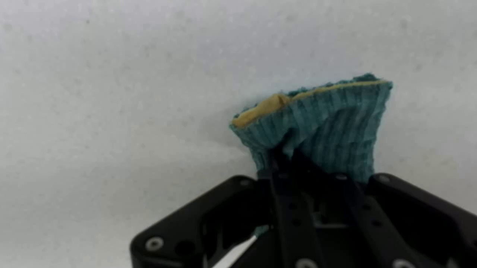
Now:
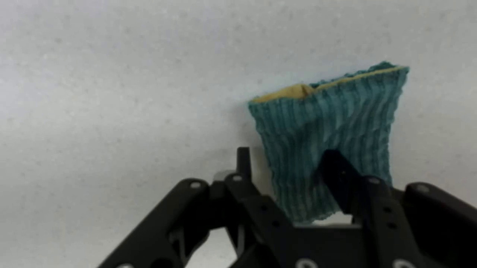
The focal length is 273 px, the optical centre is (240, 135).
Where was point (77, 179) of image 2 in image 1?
[90, 242]
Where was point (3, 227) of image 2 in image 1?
out of view
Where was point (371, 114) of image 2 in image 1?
moved
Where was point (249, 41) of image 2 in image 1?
[240, 162]
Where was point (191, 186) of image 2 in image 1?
on the gripper
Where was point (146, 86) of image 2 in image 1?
[154, 184]
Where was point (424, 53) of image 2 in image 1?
hidden
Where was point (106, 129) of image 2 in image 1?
[118, 210]
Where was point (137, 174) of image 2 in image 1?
hidden
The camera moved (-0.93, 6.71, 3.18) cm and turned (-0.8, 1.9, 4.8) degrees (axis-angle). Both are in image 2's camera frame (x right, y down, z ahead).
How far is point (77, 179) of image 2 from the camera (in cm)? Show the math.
In image 1: (90, 242)
Lens distortion: small
With the camera's turn undone = (90, 242) rotated by (0.8, -1.9, -4.8) degrees = (88, 252)
Parallax in y = 252 − 179 = 73 px
Pixels from centre = 252 − 135 = 117 px
Depth = (focal length × move down − pixels from centre × move ahead) / parallax = (273 × 6.71 − 117 × 3.18) / 73 = (1831.83 − 372.06) / 73 = 1459.77 / 73 = 20.0 cm
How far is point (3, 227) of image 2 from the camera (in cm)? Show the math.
In image 1: out of view, so can't triangulate
Depth by eye ≈ 22.7 cm
